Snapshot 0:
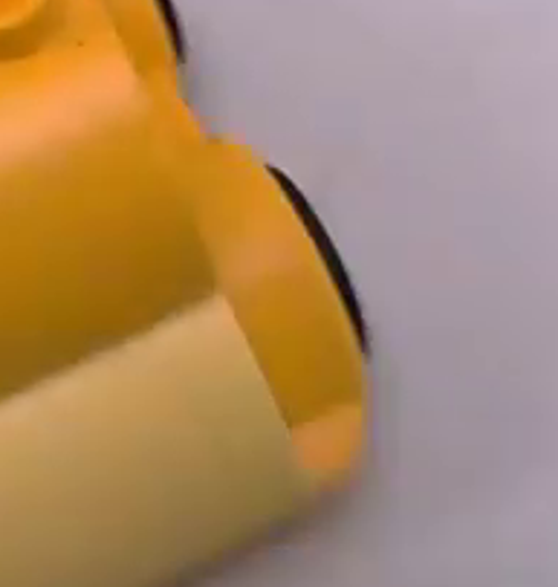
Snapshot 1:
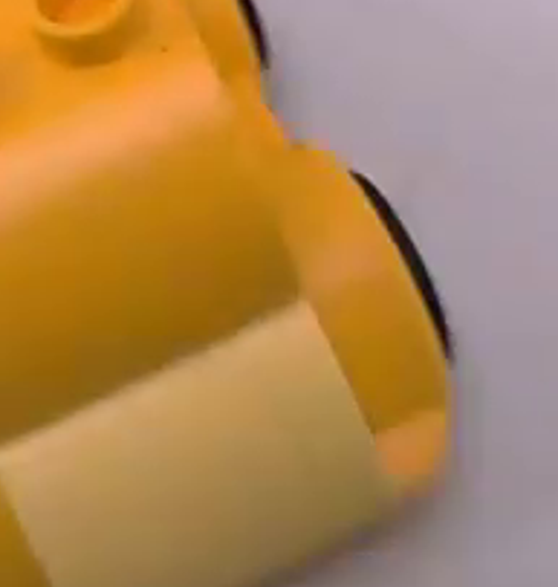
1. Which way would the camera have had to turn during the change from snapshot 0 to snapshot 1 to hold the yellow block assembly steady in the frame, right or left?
Right.
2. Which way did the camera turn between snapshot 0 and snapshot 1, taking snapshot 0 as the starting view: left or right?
Left.
